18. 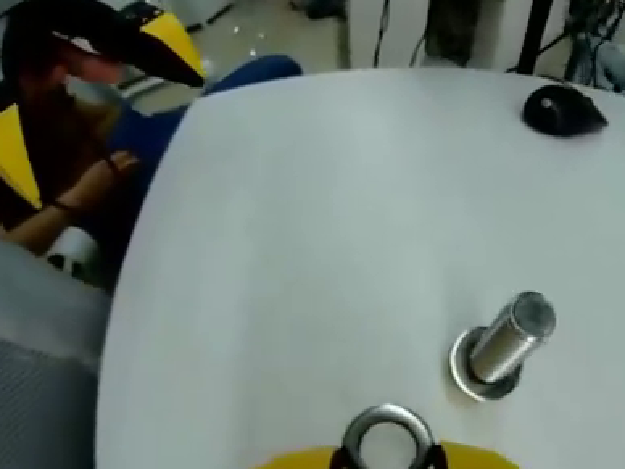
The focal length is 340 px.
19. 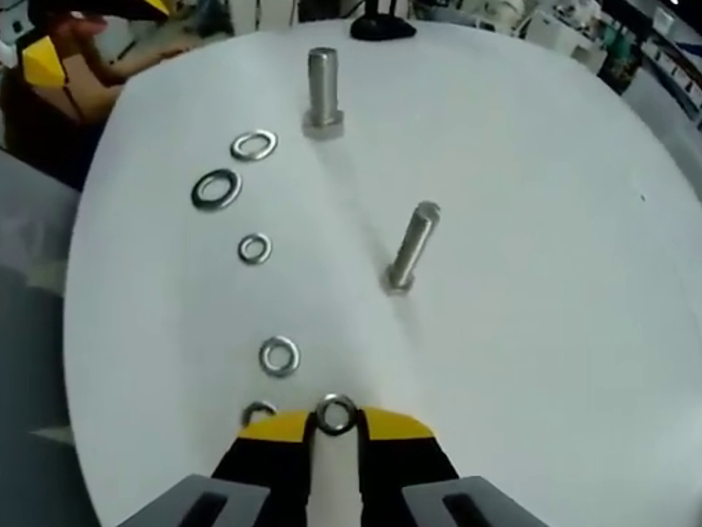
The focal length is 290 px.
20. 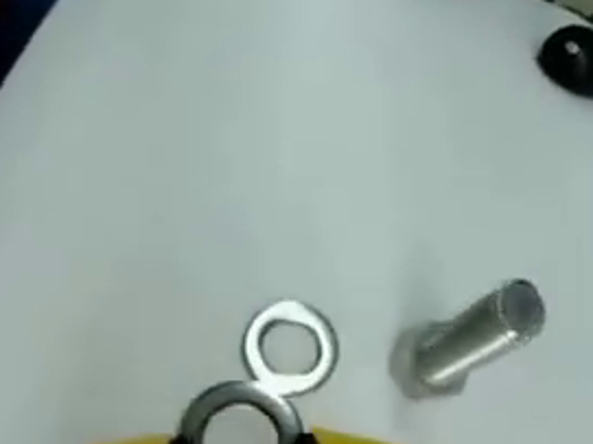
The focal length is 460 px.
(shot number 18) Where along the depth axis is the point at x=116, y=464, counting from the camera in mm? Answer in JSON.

{"answer_mm": 140}

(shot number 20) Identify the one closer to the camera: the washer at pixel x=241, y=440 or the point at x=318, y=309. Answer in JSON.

{"answer": "washer at pixel x=241, y=440"}

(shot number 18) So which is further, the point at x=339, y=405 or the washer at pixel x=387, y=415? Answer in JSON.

{"answer": "point at x=339, y=405"}

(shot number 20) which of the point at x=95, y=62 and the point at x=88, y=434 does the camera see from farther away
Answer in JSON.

{"answer": "point at x=95, y=62"}

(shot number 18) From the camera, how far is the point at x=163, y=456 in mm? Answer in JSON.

{"answer_mm": 141}

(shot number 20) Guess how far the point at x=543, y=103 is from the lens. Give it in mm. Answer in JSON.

{"answer_mm": 273}

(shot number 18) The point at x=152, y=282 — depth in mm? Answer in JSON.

{"answer_mm": 214}

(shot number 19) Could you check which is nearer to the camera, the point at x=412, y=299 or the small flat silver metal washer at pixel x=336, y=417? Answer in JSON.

{"answer": "small flat silver metal washer at pixel x=336, y=417"}

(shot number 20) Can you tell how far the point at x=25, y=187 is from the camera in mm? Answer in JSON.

{"answer_mm": 186}

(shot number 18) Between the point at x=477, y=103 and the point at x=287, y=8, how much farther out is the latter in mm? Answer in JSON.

{"answer_mm": 3292}

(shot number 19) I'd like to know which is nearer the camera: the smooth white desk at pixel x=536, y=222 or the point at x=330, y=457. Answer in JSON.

{"answer": "point at x=330, y=457"}

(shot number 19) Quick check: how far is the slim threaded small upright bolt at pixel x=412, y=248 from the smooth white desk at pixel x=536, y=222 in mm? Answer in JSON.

{"answer_mm": 132}

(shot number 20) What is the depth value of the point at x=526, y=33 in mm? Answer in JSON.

{"answer_mm": 317}

